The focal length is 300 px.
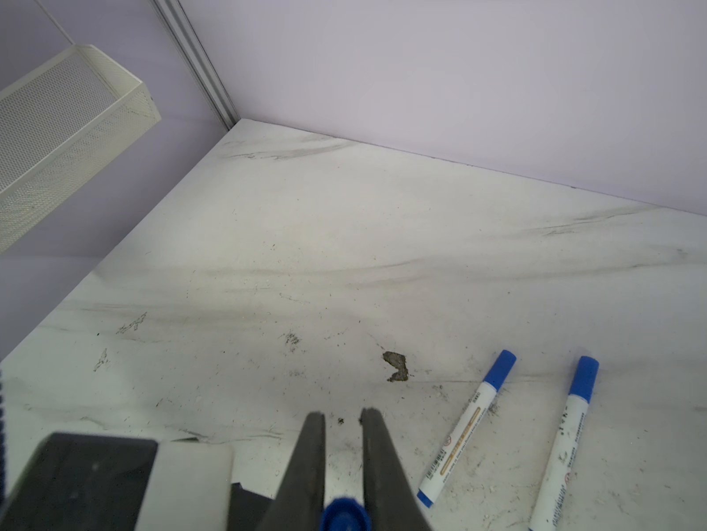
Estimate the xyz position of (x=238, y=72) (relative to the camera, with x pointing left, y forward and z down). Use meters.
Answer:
(0.215, 0.538, -0.338)

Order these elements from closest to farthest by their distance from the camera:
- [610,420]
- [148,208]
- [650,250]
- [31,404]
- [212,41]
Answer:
1. [610,420]
2. [650,250]
3. [31,404]
4. [212,41]
5. [148,208]

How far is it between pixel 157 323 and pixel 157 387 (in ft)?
0.286

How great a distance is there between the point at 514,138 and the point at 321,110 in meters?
0.298

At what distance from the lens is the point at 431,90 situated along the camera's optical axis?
36.6 centimetres

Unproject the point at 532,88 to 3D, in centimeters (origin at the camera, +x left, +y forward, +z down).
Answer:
(-18.3, 30.8, -17.0)

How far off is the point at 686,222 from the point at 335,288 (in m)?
0.364

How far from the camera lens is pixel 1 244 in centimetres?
33.7

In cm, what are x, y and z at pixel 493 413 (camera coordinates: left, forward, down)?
(-12.1, 26.7, 12.0)

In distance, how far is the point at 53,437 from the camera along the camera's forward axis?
2.70 inches

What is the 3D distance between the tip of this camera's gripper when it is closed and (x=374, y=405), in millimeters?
211

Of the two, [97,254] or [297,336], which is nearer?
[297,336]

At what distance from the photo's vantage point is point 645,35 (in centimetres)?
24.0

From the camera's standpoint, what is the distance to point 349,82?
42.2cm

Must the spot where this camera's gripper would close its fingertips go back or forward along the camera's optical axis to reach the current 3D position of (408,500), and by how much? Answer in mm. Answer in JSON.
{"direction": "back", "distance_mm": 32}

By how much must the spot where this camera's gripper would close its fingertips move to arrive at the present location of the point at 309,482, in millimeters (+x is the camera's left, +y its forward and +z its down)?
(5, -29, -3)

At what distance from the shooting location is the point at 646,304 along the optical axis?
0.282 metres

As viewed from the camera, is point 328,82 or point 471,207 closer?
point 471,207

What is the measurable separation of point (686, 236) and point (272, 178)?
514 millimetres

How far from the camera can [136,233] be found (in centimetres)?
51.5

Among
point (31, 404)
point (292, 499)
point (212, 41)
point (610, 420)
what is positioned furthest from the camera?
point (212, 41)

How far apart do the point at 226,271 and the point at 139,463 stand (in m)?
0.373

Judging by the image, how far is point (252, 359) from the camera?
34.2 cm

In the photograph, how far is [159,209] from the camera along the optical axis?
20.99 inches

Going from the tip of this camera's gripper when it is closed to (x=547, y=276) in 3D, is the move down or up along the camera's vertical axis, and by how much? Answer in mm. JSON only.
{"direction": "up", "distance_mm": 38}

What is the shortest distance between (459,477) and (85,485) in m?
0.262

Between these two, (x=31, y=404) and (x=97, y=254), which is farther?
(x=97, y=254)
